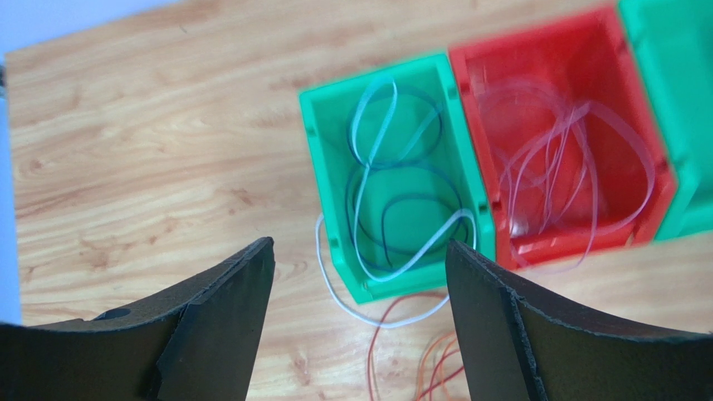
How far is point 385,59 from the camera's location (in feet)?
1.189

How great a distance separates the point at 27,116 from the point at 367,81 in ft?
1.426

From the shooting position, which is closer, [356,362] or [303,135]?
[356,362]

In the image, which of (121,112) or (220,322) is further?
(121,112)

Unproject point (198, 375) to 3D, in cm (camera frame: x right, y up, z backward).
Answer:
(-3.7, -3.9, -8.1)

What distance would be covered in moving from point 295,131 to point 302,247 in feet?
0.389

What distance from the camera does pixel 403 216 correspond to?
343 millimetres

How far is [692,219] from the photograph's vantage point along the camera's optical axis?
266 millimetres

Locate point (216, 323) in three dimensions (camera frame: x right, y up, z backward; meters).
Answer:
(-0.036, -0.030, -0.090)

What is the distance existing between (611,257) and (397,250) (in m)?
0.187

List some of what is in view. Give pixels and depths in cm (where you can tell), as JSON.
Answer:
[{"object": "white cable", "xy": [399, 324]}, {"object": "red bin", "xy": [577, 244], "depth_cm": 27.7}]

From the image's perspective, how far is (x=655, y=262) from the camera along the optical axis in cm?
30.7

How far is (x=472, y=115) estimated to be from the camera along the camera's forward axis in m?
0.264

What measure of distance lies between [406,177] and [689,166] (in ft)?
0.672

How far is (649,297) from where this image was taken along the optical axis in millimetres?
305

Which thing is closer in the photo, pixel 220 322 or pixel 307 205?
pixel 220 322

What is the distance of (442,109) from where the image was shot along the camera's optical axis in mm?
306

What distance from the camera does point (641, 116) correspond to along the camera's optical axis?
0.246m
